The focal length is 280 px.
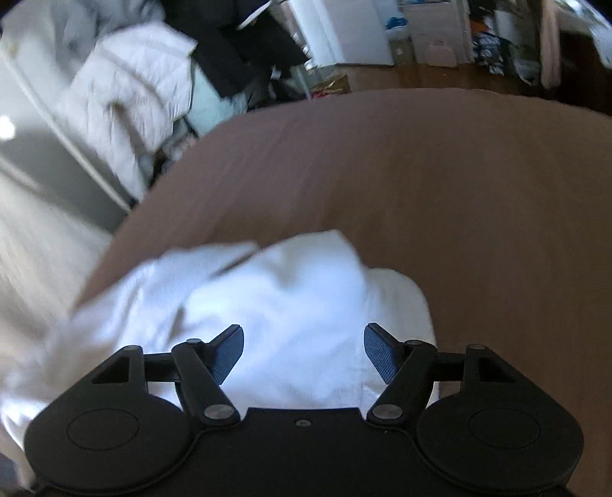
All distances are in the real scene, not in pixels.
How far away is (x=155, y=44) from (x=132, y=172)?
19.53 inches

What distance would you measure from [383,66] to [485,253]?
296.3 centimetres

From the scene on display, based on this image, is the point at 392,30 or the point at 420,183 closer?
the point at 420,183

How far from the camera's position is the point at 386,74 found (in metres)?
2.10

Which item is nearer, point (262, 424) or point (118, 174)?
point (262, 424)

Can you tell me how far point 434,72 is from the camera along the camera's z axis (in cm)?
189.6

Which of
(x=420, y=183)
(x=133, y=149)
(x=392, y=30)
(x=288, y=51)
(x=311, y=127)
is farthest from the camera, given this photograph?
(x=392, y=30)

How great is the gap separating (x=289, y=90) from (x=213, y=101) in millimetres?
902

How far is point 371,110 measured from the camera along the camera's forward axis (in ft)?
1.52

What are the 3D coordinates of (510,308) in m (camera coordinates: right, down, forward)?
(0.175, 0.033, 0.191)

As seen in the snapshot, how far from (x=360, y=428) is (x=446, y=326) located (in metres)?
0.19

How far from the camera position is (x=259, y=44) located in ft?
3.94

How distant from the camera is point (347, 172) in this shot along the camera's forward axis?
373mm

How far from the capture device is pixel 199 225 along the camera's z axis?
1.402ft

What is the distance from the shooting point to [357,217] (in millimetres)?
318

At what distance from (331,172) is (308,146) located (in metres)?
0.10

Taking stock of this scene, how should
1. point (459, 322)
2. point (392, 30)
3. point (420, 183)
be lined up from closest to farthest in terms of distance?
point (459, 322) < point (420, 183) < point (392, 30)

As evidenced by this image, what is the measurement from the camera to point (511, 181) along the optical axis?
0.26 metres

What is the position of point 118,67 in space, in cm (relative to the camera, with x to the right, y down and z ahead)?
(-61.9, -69.2, 65.2)

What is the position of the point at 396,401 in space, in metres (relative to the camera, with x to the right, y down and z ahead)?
(0.023, 0.032, 0.062)

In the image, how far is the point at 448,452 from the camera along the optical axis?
4.2 centimetres

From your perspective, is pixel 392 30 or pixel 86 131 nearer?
pixel 86 131

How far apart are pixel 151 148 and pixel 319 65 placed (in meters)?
2.57
